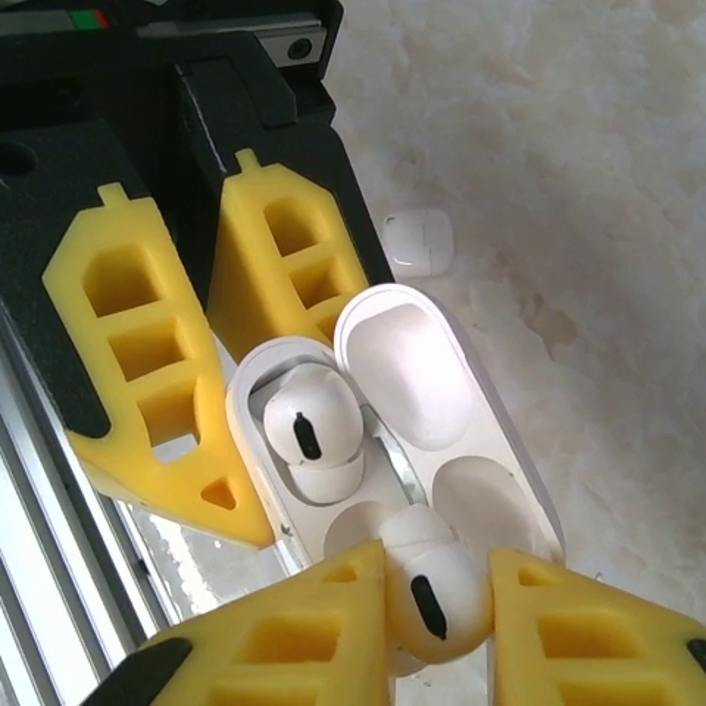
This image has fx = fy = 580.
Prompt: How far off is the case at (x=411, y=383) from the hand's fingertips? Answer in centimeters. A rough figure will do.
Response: It's 3 centimeters.

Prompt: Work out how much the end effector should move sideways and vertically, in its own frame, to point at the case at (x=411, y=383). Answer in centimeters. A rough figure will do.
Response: Shift 1 centimeter left and 3 centimeters up.

